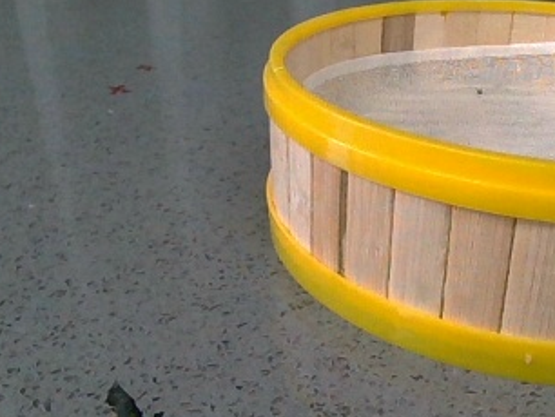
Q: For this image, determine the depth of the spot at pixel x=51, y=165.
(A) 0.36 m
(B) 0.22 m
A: A
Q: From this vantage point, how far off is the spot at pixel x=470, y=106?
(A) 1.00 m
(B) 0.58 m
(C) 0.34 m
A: C
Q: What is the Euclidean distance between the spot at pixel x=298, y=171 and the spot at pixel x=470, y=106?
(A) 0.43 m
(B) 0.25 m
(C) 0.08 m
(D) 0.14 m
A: D
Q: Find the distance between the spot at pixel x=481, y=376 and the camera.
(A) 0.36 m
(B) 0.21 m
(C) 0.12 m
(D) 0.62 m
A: B
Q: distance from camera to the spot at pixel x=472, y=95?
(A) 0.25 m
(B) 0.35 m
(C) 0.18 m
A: B
